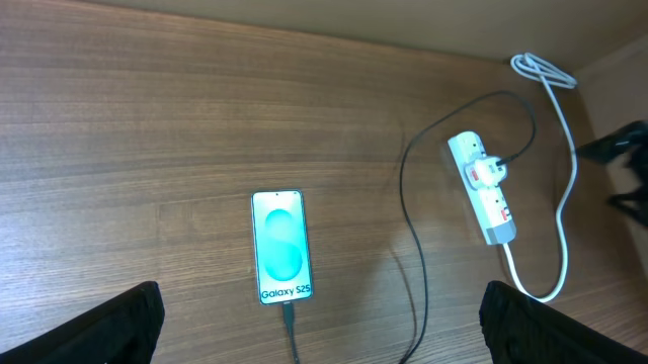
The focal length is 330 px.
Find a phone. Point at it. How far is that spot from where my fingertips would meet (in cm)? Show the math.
Where the fingertips would meet: at (321, 299), depth ~ 9.5 cm
Phone: at (285, 279), depth ~ 42.7 cm
Forward = object depth - fingertip depth = 42.7 - 9.5 = 33.2 cm
Right of the fingertips ~ -5.1 cm
Down from the fingertips ~ 9.2 cm
Straight-line distance = sqrt(forward**2 + right**2 + down**2) = sqrt(33.2**2 + (-5.1)**2 + 9.2**2) = 34.8 cm
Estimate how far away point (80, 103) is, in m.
0.402
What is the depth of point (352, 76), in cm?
57.2
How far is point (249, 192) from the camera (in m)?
0.448
